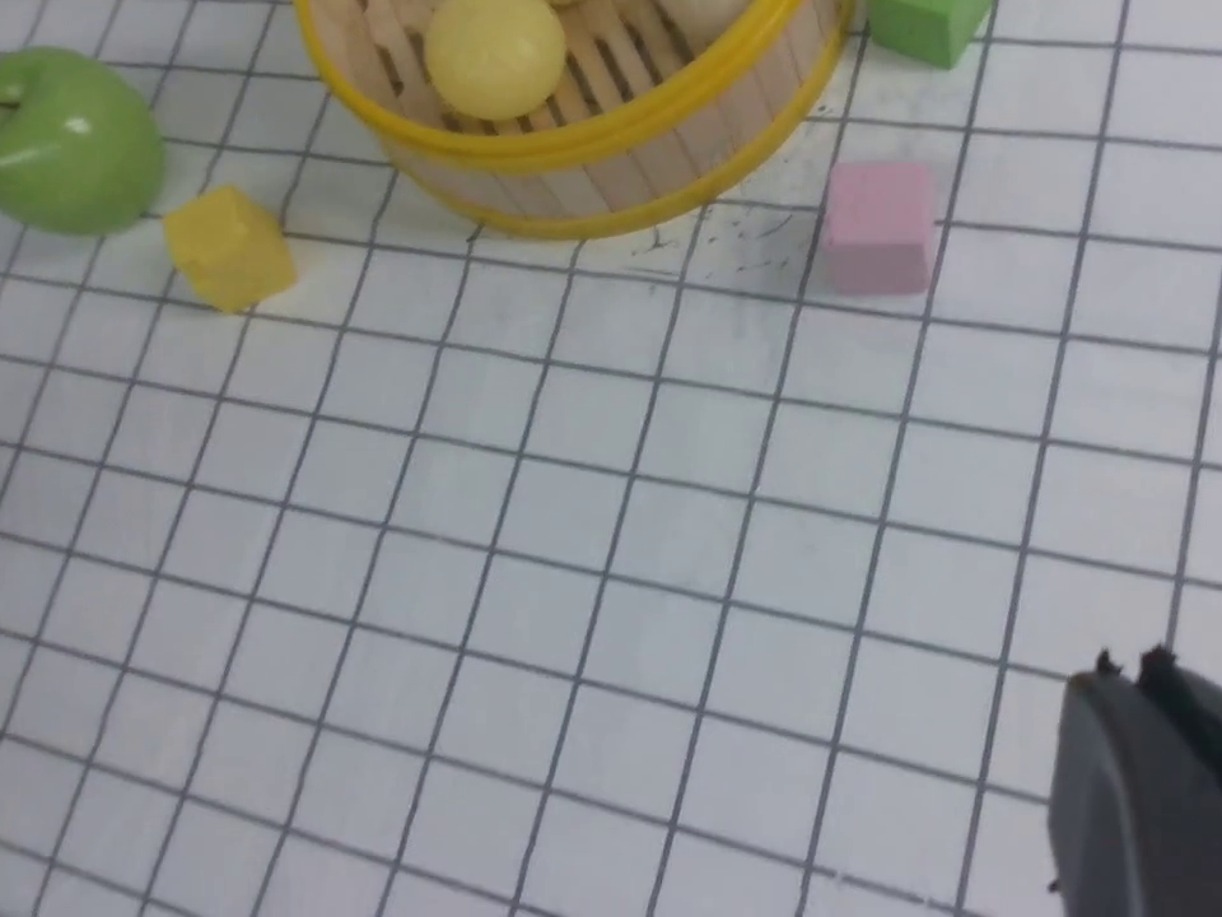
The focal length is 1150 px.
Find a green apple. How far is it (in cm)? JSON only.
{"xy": [60, 148], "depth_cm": 49.4}
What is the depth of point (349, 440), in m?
0.49
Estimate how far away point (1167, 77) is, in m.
0.43
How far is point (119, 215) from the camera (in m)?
0.53
